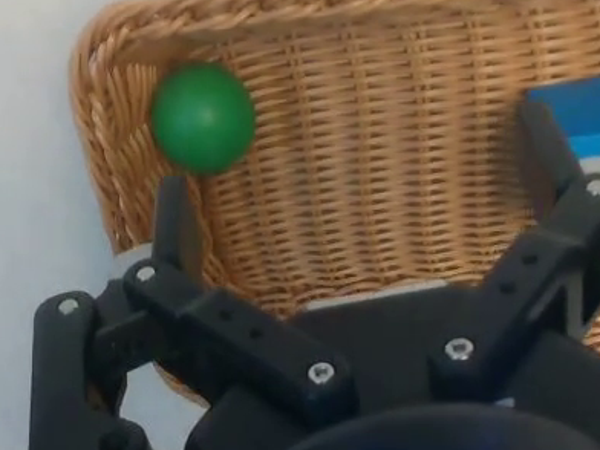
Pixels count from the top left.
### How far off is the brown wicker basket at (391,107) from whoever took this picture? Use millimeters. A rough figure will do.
397

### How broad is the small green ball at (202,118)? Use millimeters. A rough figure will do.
44

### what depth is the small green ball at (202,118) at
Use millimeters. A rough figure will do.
377

